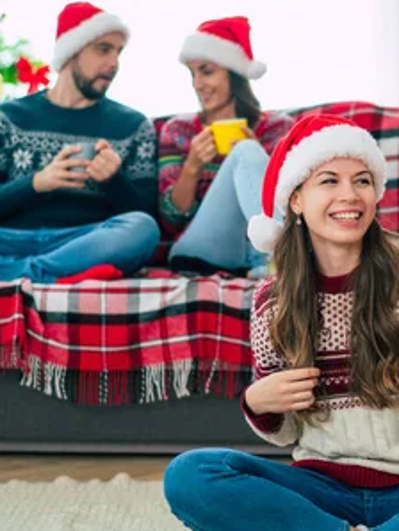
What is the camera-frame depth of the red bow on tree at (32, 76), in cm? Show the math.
Opposite edges: (27, 58), (27, 93)
True span across the line of sight ≈ 12.2 cm
Span in the image = 93 - 58 = 35 px
Focal length ≈ 1180 px
Depth = focal length * true span / span in the image = 1180 * 12.2 / 35 = 411.3 cm
